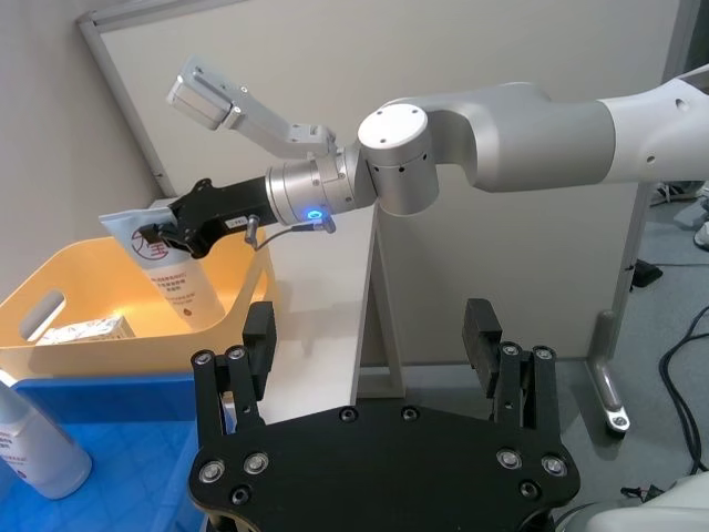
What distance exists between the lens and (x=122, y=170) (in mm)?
824

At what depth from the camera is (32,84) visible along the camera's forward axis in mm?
622

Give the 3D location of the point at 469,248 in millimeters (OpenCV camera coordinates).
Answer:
(257, -40, 972)

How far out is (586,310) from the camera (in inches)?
42.39

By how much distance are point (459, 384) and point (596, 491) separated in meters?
0.427

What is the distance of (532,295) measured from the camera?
1052 mm

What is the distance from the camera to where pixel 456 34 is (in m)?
0.705

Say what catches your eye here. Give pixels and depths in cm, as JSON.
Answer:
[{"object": "pale-blue red-printed tube", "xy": [178, 277], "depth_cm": 45.2}]

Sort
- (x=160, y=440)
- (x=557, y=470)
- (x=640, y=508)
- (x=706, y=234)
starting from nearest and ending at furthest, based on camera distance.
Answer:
(x=557, y=470), (x=160, y=440), (x=640, y=508), (x=706, y=234)

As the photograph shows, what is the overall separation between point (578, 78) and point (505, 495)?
2.680ft

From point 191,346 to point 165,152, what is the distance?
583mm

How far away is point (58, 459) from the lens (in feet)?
1.325

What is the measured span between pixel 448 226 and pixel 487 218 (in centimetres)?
8.4

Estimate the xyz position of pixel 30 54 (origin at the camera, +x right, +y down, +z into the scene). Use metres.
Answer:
(-0.465, -0.305, 0.621)

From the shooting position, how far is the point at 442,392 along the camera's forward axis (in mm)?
1293

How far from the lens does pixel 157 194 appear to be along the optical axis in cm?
94.0

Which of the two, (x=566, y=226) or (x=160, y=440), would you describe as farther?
(x=566, y=226)
